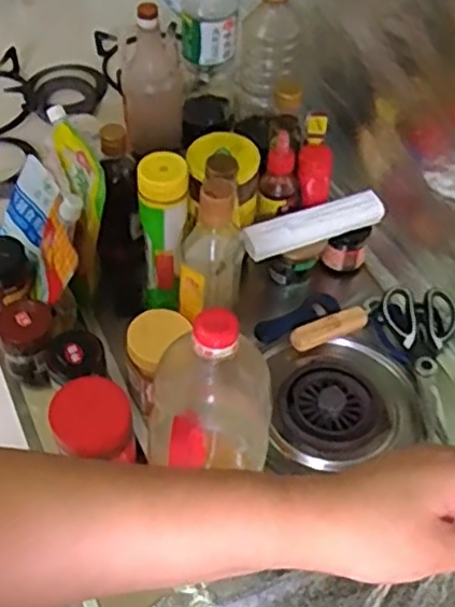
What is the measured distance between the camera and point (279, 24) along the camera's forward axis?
0.90m

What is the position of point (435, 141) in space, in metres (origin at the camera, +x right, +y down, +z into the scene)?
(0.229, -0.180, 0.845)

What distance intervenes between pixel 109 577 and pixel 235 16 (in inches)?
31.18

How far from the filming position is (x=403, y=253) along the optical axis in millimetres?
994

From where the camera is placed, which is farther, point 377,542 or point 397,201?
point 397,201

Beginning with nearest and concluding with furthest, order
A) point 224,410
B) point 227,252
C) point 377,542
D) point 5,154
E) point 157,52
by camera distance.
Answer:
point 377,542, point 224,410, point 227,252, point 157,52, point 5,154

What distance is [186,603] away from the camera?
0.66 metres

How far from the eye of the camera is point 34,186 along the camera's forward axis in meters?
0.91

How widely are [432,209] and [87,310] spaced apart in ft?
1.52

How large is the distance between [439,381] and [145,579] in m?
0.56

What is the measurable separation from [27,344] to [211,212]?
0.883 ft

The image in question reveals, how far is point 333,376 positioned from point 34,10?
0.94 metres

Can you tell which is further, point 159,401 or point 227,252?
point 227,252

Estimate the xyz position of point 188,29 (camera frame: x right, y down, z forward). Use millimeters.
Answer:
(-55, -356, 941)

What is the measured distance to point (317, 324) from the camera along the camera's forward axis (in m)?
0.86

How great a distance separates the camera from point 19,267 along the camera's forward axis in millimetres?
840

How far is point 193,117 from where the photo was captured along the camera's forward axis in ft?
3.66

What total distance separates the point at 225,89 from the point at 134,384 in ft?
1.67

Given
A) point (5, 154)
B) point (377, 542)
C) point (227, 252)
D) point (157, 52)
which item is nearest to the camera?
point (377, 542)

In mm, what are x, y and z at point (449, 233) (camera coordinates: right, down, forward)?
(277, -87, 949)

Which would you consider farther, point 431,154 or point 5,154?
point 5,154

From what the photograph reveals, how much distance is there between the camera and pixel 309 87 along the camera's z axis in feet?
3.40

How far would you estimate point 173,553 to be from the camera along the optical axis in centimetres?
33.6
